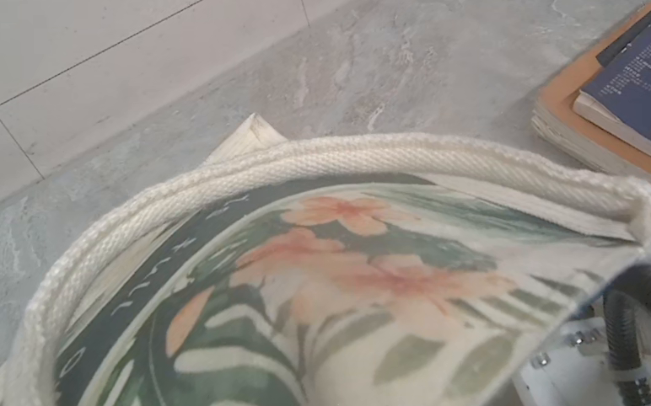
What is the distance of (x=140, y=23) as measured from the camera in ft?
1.806

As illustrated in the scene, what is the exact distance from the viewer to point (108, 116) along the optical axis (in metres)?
0.588

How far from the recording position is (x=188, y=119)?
1.849 ft

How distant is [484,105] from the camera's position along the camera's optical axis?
1.569 ft

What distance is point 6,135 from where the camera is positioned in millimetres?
547

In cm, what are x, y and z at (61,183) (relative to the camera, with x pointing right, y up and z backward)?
(-25.3, 2.1, -55.5)

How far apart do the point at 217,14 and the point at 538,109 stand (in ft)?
1.135

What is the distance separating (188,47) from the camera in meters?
0.590

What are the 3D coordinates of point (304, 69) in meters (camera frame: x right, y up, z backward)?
(-0.021, 0.129, -0.566)

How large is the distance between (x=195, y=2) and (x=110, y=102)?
13.0 centimetres

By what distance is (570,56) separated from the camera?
0.492m

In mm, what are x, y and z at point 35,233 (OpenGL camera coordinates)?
(-255, -22, -518)

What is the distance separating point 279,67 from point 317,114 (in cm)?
8.8

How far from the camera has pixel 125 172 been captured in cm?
54.0

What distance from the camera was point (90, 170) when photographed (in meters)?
0.557
